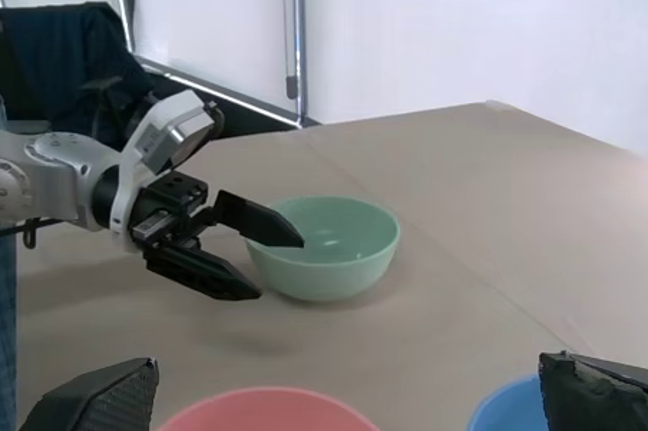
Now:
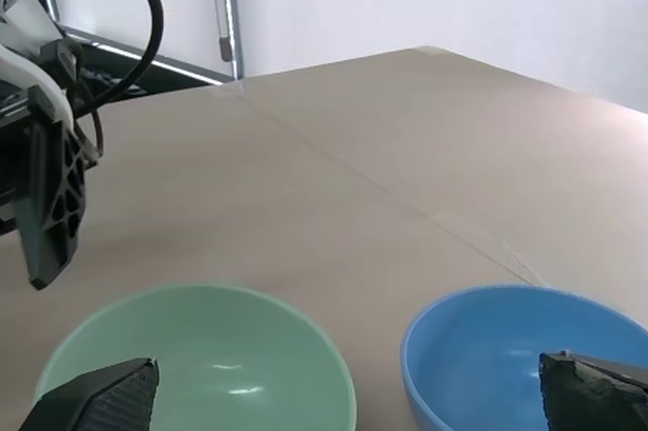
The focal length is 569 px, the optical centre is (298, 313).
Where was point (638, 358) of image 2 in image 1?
out of view
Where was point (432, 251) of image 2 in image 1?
[494, 322]
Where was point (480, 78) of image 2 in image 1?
[548, 138]
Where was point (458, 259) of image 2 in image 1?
[520, 333]
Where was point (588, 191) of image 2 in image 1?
out of view
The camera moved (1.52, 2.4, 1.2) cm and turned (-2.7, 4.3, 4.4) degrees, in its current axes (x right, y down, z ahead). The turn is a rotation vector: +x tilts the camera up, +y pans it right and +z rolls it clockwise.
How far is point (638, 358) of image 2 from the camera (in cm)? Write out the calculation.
Match in image 1: out of view, so can't triangulate
Depth by eye ≈ 28.9 cm
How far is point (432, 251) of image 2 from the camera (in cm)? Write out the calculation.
Match in image 1: (494, 322)
Lens distortion: small
With the camera's turn undone = (494, 322) rotated by (2.7, -4.3, -4.4) degrees = (447, 282)
Parallax in y = 282 − 251 = 31 px
Pixels from centre = 282 − 313 = -31 px
Depth = (focal length × move down − pixels from centre × move ahead) ÷ parallax = (569 × 2.4 − (-31) × 1.2) ÷ 31 = (1365.6 − (-37.2)) ÷ 31 = 1402.8 ÷ 31 = 45.3 cm
